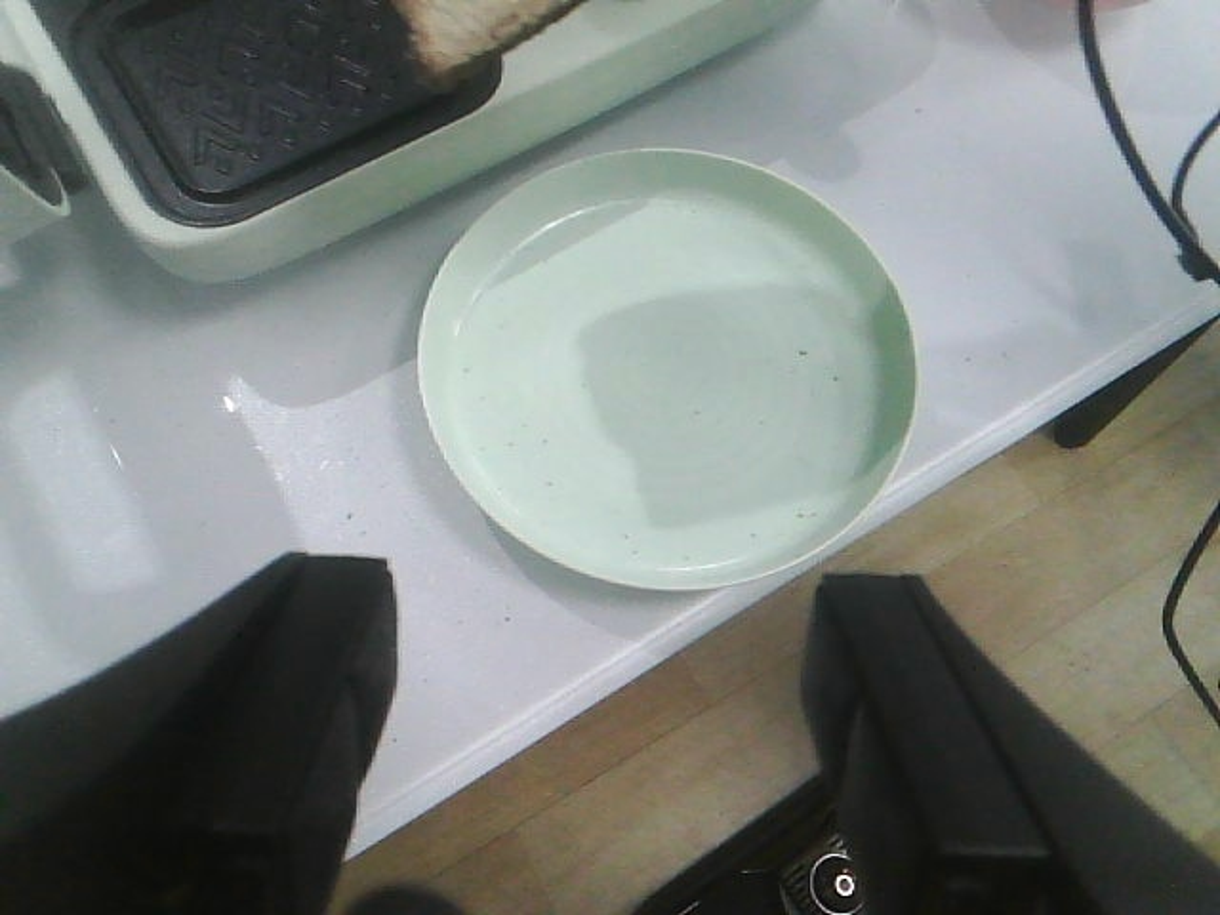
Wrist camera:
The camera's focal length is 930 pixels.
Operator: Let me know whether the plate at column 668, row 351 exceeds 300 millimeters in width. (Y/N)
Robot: N.
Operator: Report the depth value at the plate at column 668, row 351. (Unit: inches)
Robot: 14.3 inches.
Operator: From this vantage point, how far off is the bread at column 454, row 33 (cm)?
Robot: 22.6 centimeters.
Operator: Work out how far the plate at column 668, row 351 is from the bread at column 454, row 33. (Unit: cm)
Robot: 16.4 centimeters.
